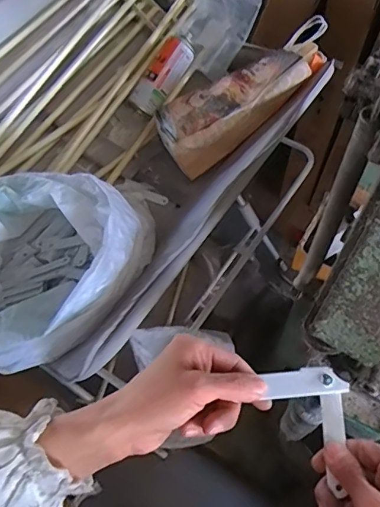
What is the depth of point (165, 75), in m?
0.906
